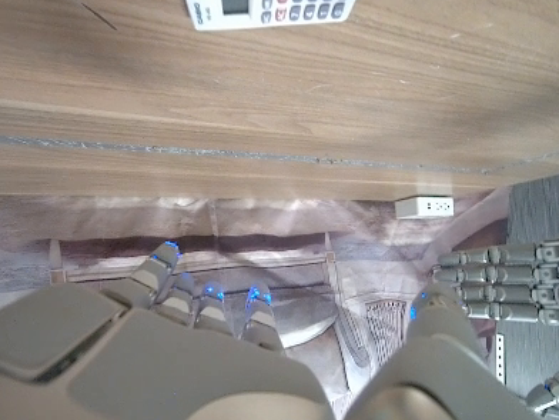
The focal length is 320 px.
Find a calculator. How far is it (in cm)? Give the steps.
Location: (224, 7)
Edges: (188, 9), (351, 9)
Size in the image = 351 - 188 = 163 px
True size: about 8.4 cm
Distance = focal length * true size / size in the image = 320 * 8.4 / 163 = 16.5 cm
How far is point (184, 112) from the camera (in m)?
0.282
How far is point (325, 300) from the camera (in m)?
0.760
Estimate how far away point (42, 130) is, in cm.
29.9
